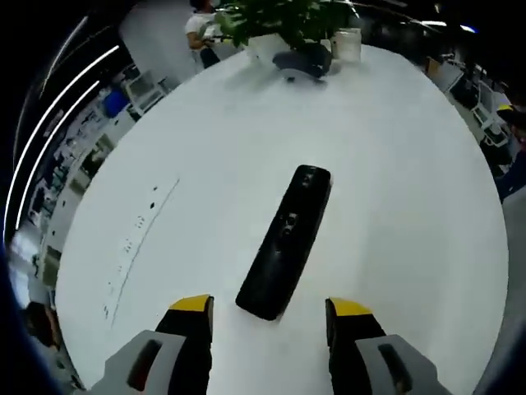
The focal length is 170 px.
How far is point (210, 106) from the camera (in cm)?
34.0
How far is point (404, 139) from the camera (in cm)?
19.4
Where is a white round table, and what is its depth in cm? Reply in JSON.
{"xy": [411, 181], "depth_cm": 16.3}
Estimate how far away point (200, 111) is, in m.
0.341
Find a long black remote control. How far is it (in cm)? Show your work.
Position in the image: (286, 240)
Opposite edges: (267, 232), (309, 251)
Size in the image = sqrt((309 - 267)^2 + (251 - 232)^2) = 46 px
True size ≈ 4.1 cm
Depth = focal length * true size / size in the image = 170 * 4.1 / 46 = 15.2 cm
